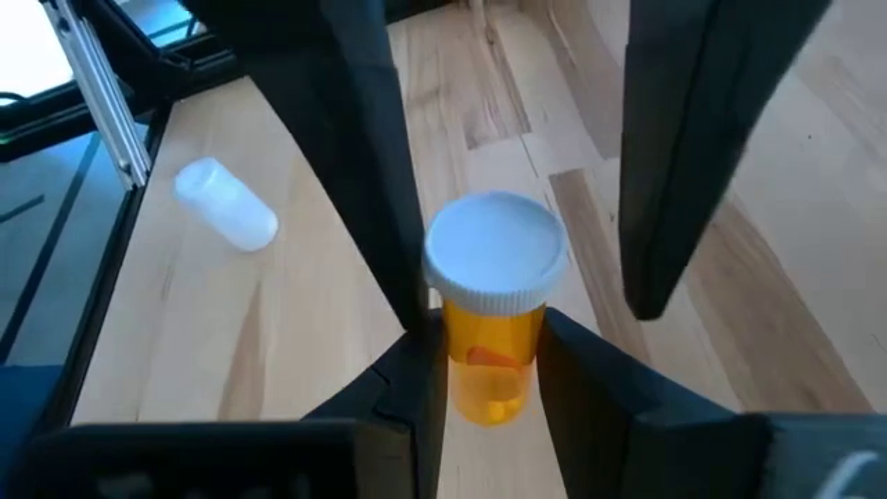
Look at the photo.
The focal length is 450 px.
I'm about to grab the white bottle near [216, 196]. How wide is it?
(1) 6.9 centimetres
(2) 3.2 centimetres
2

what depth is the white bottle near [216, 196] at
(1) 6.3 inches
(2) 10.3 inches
2

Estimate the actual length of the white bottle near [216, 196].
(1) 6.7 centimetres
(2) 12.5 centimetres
1

